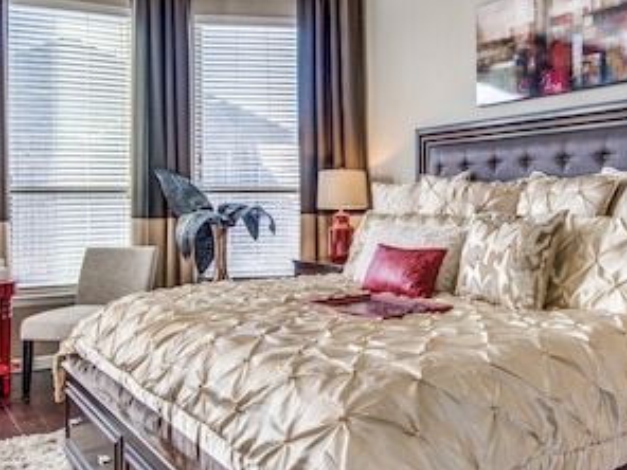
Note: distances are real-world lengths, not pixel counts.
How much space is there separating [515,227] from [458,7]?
6.87 feet

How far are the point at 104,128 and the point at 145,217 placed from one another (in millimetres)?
747

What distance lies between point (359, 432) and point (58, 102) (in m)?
4.23

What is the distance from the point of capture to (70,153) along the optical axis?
192 inches

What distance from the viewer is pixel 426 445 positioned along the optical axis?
1.38 metres

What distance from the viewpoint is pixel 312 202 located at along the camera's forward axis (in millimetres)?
5062

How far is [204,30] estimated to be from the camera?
511cm

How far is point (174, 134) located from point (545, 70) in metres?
2.74

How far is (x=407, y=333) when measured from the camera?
1.94 meters

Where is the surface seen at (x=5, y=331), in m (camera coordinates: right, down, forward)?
(-1.97, 0.62, 4.33)

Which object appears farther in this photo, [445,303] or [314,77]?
[314,77]

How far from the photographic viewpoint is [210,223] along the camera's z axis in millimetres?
4512

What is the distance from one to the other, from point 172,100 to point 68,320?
176cm

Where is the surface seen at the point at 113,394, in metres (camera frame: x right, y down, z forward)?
(-0.70, 0.56, 2.36)

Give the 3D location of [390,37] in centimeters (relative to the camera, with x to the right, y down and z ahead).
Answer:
(58, -147, 473)

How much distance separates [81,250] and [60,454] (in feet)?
6.83

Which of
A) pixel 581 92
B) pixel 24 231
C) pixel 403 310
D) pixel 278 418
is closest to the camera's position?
pixel 278 418

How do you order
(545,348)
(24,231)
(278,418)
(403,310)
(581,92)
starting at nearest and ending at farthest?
(278,418), (545,348), (403,310), (581,92), (24,231)

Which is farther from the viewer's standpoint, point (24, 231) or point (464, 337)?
point (24, 231)

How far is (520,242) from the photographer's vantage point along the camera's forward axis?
2.47 metres

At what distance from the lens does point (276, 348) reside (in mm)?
1804

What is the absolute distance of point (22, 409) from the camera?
3946 millimetres

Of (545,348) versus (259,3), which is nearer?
(545,348)
